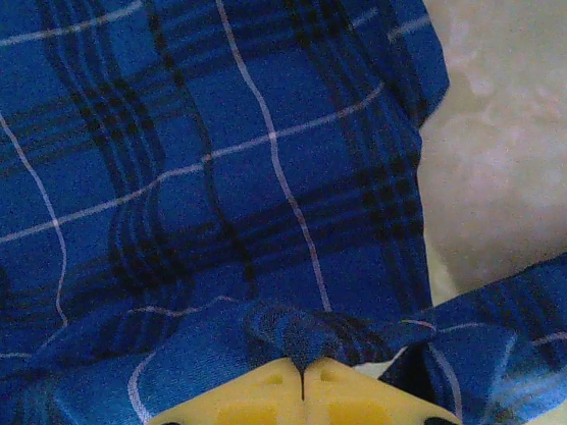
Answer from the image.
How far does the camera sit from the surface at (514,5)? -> Approximately 21.4 cm.
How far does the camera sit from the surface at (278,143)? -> Approximately 22.4 cm.
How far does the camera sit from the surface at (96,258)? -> Approximately 25.3 cm.
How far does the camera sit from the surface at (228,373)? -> Approximately 11.4 cm.
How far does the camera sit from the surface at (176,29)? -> Approximately 21.6 cm.
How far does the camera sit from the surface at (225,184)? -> Approximately 23.0 cm.
